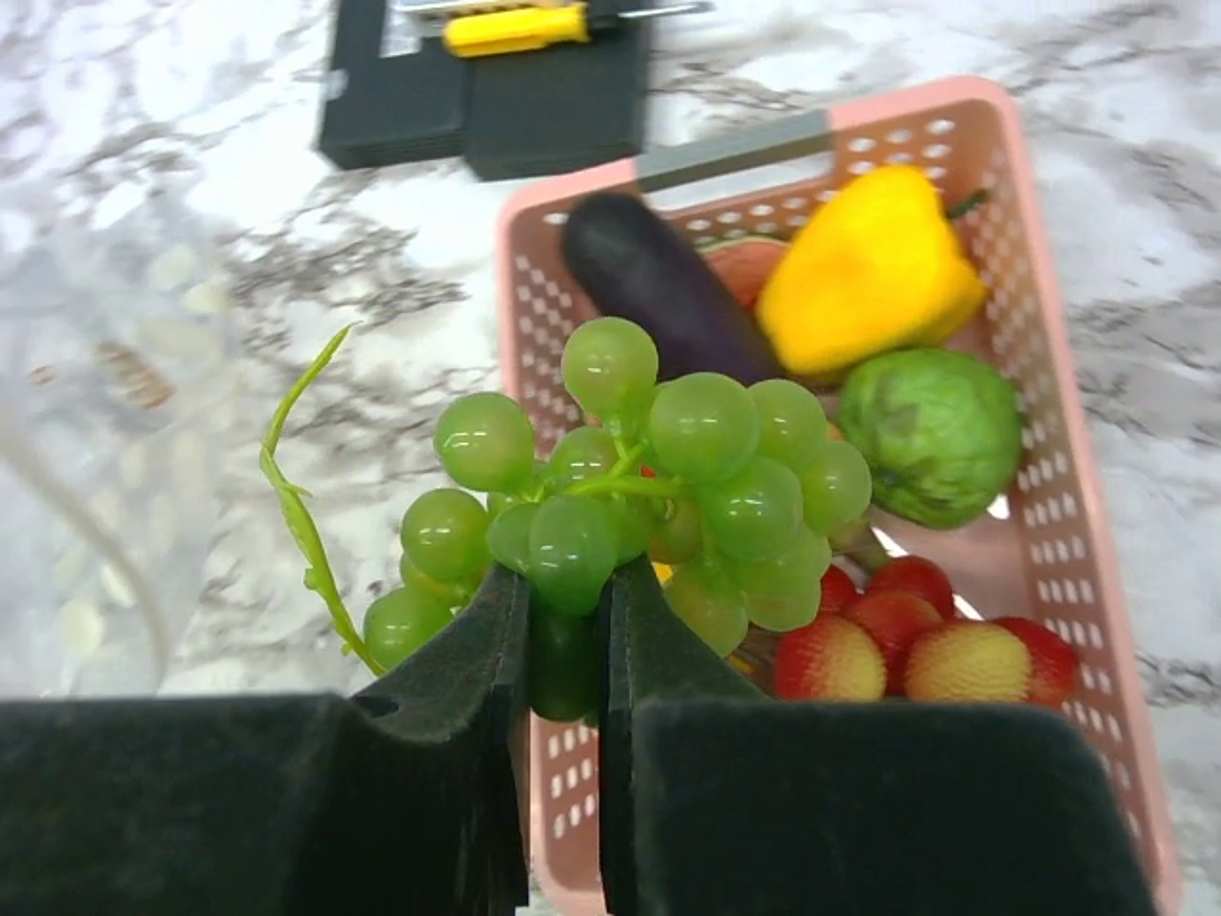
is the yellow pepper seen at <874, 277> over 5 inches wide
no
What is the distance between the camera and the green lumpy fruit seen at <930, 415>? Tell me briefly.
About 10.7 inches from the camera.
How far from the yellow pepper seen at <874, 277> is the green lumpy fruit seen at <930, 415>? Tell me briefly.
Best guess: 2.4 inches.
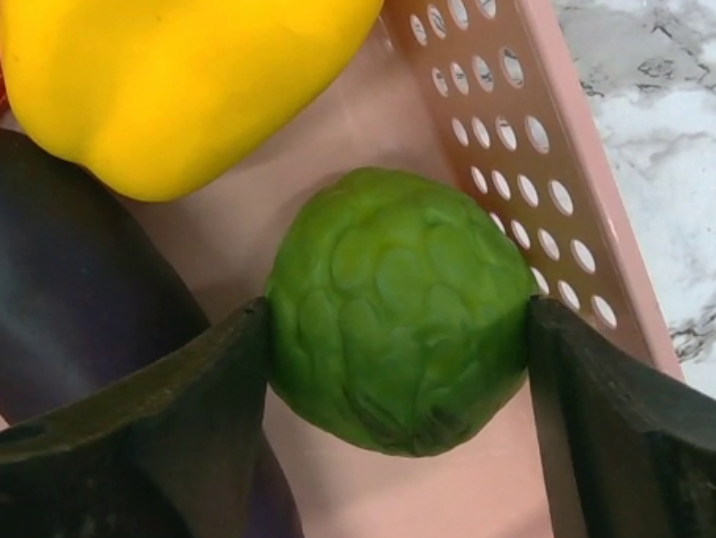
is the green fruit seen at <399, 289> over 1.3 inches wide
yes
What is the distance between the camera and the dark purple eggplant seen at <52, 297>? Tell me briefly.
About 5.2 inches from the camera.
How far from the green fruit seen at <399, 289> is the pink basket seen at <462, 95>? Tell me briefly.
Best guess: 2.2 inches.
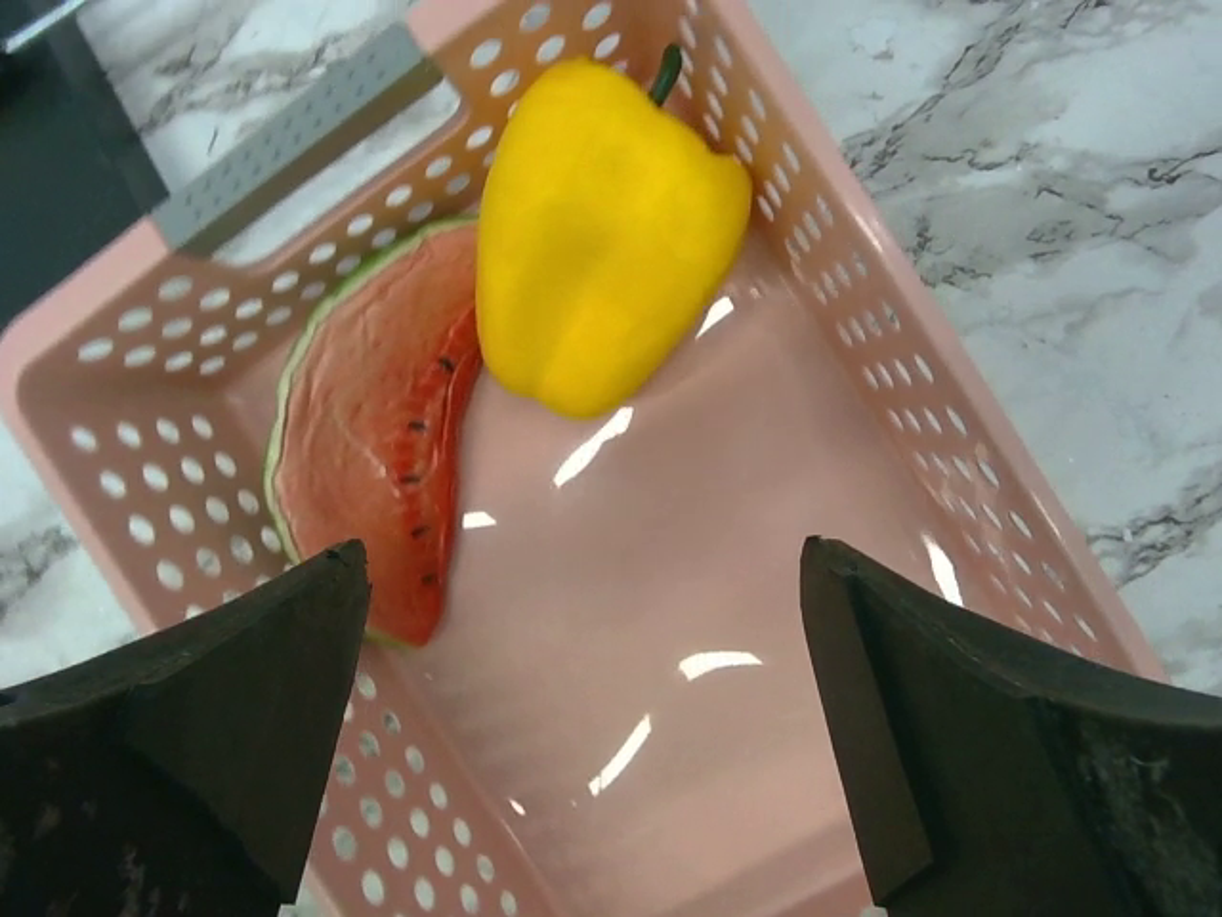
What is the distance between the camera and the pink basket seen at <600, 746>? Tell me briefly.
About 10.5 inches from the camera.
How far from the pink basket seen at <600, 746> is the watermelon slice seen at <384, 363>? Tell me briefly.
Best guess: 6.0 inches.
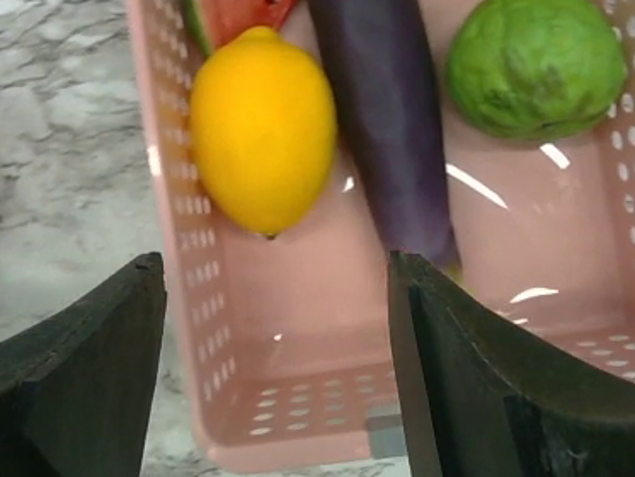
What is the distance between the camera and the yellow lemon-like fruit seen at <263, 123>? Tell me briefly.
About 10.7 inches from the camera.
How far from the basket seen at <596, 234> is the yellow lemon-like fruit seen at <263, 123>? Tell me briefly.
Best guess: 7.0 inches.
